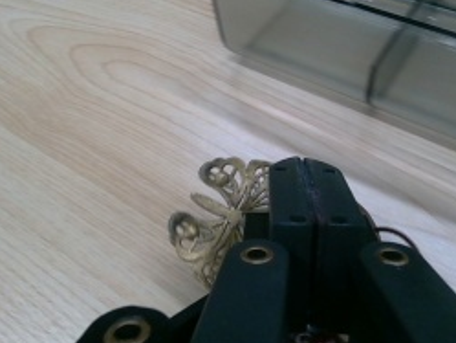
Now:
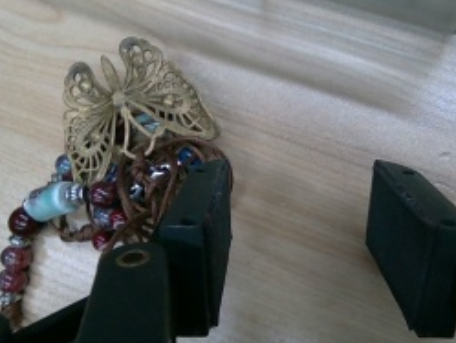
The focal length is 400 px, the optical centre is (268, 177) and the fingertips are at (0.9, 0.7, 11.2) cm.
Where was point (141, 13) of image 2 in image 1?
[404, 181]
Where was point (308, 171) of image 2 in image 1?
out of view
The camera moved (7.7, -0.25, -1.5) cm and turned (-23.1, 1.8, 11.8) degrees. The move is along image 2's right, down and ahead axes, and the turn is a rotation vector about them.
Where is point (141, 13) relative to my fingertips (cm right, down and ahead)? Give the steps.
Match in image 1: (404, 181)
Lens distortion: small
Without the rotation = (404, 181) rotated by (23.1, -1.8, -11.8) degrees = (383, -17)
Parallax in x = 383 - 141 = 242 px
Pixels from centre = 383 - 268 = 115 px
Depth = (focal length * move right - pixels from centre * move ahead) / parallax = (400 * 7.7 - 115 * (-1.5)) / 242 = (3080 - (-172.5)) / 242 = 3252.5 / 242 = 13.4 cm
Right of the camera = (x - centre x) * depth / focal length = (141 - 268) * 13.4 / 400 = -4.3 cm
Down from the camera = (y - centre y) * depth / focal length = (13 - 177) * 13.4 / 400 = -5.5 cm
Offset = (right, down, depth) - fingertips = (-4.3, -5.5, 13.4) - (0.9, 0.7, 11.2) = (-5.2, -6.2, 2.2) cm
If I closed now, would that point be between the fingertips? no
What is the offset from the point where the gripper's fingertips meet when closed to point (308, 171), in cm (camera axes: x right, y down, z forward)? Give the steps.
Match in image 1: out of view, so can't triangulate
Depth ~ 12.0 cm
Right of the camera = (x - centre x) * depth / focal length = (308 - 268) * 12.0 / 400 = 1.2 cm
Down from the camera = (y - centre y) * depth / focal length = (171 - 177) * 12.0 / 400 = -0.2 cm
Offset = (right, down, depth) - fingertips = (1.2, -0.2, 12.0) - (0.9, 0.7, 11.2) = (0.3, -0.9, 0.8) cm
If I closed now, would that point be between the fingertips? maybe
